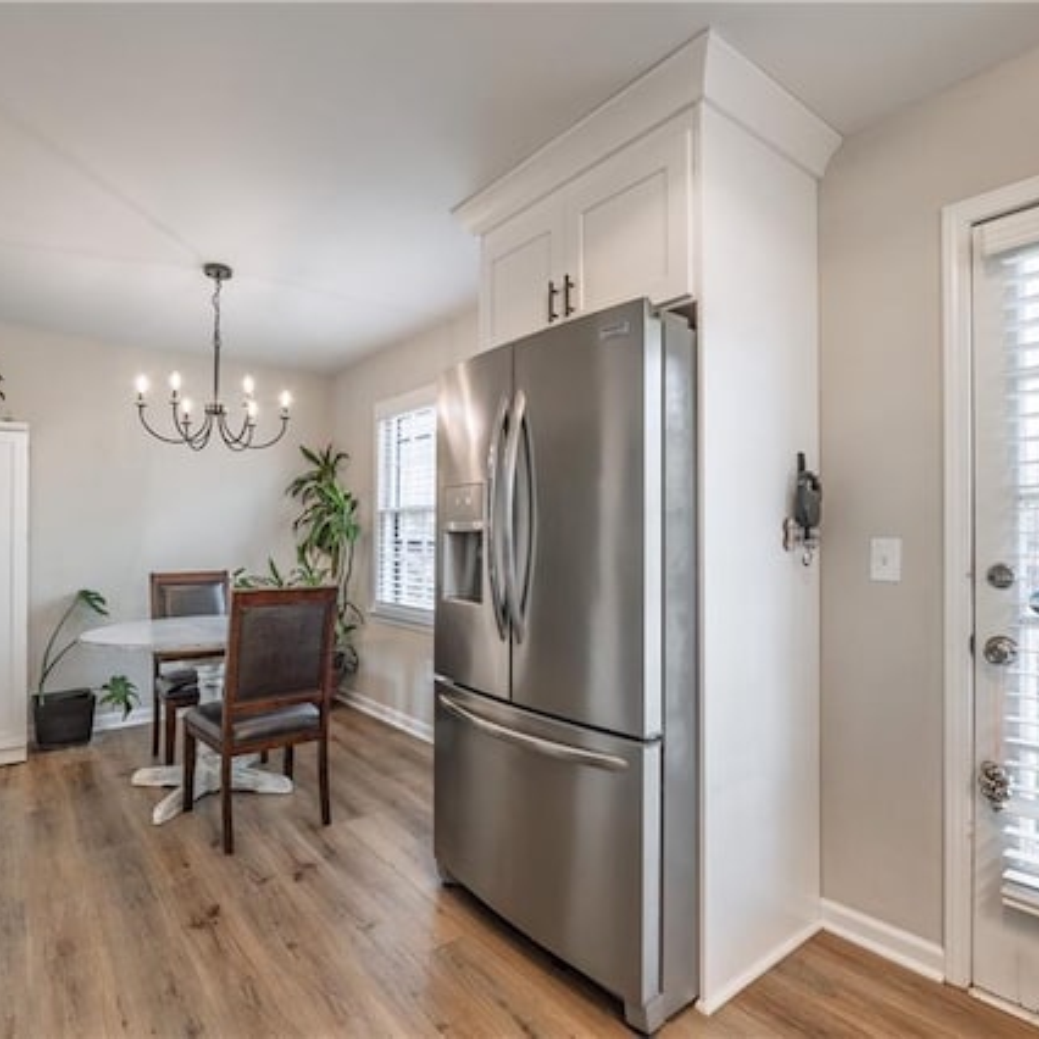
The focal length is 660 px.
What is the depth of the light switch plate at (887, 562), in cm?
198.5
